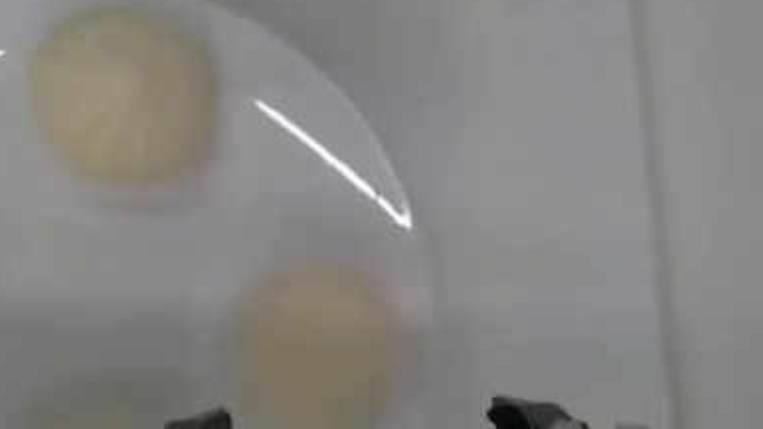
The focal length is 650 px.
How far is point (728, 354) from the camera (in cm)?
45.5
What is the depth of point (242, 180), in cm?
33.5
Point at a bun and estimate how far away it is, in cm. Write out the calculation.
Position in the image: (121, 95)
Opposite edges: (30, 94), (214, 94)
Span in the image = 214 − 30 = 184 px
Real span ≈ 8.5 cm
Depth = focal length × real span ÷ span in the image = 650 × 8.5 ÷ 184 = 30.0 cm
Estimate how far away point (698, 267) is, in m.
0.461
